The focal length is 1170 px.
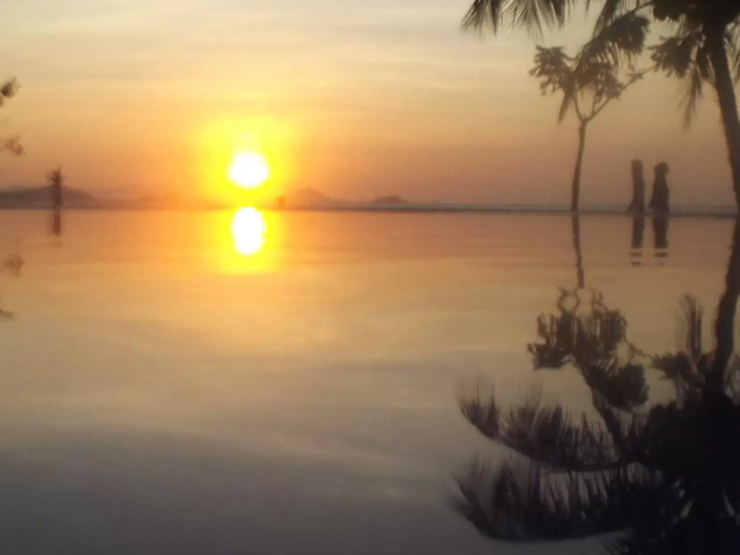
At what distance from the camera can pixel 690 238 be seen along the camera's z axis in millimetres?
11833

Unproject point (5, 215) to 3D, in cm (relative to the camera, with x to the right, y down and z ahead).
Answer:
(-671, -117, 2200)

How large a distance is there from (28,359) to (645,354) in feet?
6.59

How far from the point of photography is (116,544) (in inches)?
76.9

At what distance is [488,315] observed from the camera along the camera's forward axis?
5.07 metres

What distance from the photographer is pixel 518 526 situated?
6.80 ft

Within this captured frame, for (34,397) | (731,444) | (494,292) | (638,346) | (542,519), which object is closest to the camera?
(542,519)

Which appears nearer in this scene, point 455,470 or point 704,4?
point 455,470

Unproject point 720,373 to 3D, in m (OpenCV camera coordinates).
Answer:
(1.04, 0.29, 3.44)

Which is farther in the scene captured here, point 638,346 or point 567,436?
point 638,346

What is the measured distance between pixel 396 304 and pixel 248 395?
2.35 m

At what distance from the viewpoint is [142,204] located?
3195 centimetres

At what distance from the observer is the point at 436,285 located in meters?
6.48

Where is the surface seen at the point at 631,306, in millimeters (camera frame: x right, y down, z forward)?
(1186, 133, 5279)

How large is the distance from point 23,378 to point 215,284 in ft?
10.1

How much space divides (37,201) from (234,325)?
88.6 ft

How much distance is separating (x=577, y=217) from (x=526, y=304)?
581 inches

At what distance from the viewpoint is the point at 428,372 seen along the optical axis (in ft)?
11.7

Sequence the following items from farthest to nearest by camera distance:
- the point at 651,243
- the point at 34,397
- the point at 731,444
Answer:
the point at 651,243 > the point at 34,397 > the point at 731,444

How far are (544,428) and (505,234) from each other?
417 inches

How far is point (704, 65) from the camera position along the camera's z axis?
40.9 feet

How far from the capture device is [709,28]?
469 inches

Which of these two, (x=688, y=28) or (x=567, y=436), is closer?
(x=567, y=436)
